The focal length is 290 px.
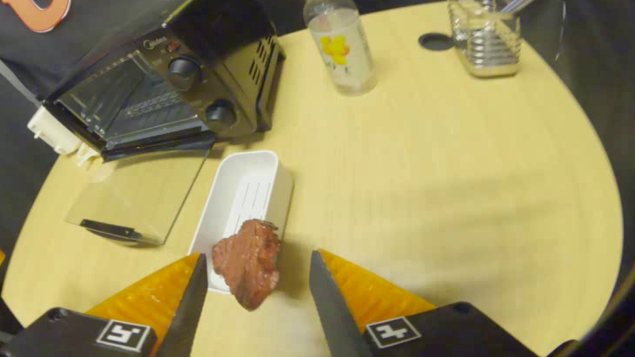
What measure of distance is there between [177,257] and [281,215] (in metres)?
0.140

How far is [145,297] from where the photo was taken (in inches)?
3.52

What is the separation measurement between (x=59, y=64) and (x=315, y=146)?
89.2 cm

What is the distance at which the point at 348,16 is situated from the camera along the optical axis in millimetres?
244

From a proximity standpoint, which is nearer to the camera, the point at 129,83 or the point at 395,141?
the point at 395,141

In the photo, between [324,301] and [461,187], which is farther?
[461,187]

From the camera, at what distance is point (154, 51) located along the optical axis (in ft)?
0.667

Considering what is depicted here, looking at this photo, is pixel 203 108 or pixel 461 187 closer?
pixel 461 187

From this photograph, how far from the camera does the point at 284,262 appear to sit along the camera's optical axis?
234 mm

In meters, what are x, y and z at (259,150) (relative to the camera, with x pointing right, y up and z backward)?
(-0.069, 0.038, -0.325)

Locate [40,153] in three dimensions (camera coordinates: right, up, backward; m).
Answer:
(-0.804, 0.057, -0.517)

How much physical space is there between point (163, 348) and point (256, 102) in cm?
29.7

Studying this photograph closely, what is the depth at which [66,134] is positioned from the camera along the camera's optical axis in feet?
1.568

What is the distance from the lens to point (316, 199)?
262mm

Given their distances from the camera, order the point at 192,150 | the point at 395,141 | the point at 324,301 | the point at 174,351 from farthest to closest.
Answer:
the point at 192,150
the point at 395,141
the point at 324,301
the point at 174,351

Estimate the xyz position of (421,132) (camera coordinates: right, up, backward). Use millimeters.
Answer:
(108, 49, -269)

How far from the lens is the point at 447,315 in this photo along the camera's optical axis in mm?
82

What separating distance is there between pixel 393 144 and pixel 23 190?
1.025m

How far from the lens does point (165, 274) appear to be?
4.38 inches

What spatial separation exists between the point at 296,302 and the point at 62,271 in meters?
0.461

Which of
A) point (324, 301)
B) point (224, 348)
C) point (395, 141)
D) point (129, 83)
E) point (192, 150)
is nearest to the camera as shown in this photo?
point (324, 301)

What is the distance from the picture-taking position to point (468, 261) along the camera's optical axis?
0.610ft

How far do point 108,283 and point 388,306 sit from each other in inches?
14.70
